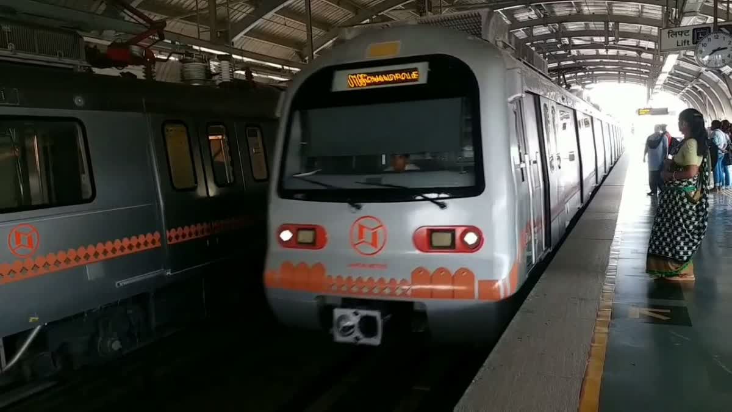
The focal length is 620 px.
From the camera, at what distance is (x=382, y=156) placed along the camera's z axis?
476cm

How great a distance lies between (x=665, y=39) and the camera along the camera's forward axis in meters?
13.0

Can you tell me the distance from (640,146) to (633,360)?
49.7 meters

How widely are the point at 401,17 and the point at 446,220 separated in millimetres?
20422

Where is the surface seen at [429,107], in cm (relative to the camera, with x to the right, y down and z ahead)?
(47, -74, 468)

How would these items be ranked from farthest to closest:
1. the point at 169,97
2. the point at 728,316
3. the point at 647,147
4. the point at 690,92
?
the point at 690,92 > the point at 647,147 > the point at 169,97 > the point at 728,316

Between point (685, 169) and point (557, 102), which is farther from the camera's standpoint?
point (557, 102)

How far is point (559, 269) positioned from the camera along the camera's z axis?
20.4 feet

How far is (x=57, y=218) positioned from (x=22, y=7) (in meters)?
1.91

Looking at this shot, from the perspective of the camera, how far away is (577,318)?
15.4 ft

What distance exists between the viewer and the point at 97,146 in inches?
215

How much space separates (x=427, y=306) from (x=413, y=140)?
1241 mm

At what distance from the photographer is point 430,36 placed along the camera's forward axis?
15.7 ft

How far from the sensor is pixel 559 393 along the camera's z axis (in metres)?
3.50

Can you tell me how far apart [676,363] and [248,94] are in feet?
19.0

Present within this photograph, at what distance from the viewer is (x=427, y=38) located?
15.7 feet

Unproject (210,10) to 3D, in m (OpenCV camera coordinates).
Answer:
(-3.08, -3.87, 12.28)

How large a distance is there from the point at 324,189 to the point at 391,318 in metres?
1.12

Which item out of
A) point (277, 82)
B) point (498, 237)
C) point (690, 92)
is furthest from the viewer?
point (690, 92)

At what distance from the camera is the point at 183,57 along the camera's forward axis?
9359mm

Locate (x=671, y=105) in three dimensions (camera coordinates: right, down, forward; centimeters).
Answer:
(2542, -833, 5178)

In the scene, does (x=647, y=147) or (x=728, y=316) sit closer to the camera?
(x=728, y=316)

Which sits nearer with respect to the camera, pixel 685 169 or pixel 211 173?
pixel 685 169
